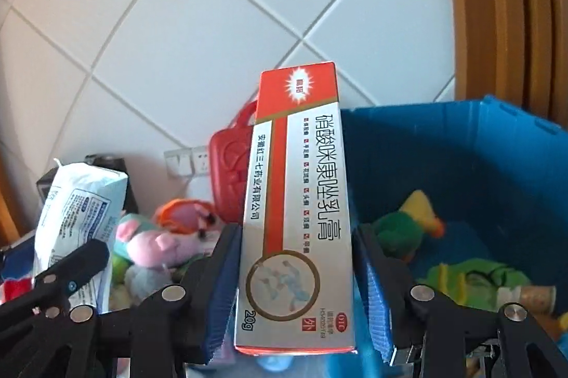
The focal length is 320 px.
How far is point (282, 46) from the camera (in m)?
0.781
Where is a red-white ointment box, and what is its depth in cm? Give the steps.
Position in the image: (297, 225)
Opposite edges: (243, 211), (349, 207)
Size in the image = sqrt((349 - 243)^2 + (211 - 207)^2) = 106 px
Physical size ≈ 4.1 cm
Depth = focal length * physical size / size in the image = 320 * 4.1 / 106 = 12.4 cm
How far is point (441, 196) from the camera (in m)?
0.663
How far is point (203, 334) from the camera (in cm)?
6.4
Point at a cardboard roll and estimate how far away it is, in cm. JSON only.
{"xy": [531, 297], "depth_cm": 34.3}
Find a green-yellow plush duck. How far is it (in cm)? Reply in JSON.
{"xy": [404, 222], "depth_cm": 56.5}
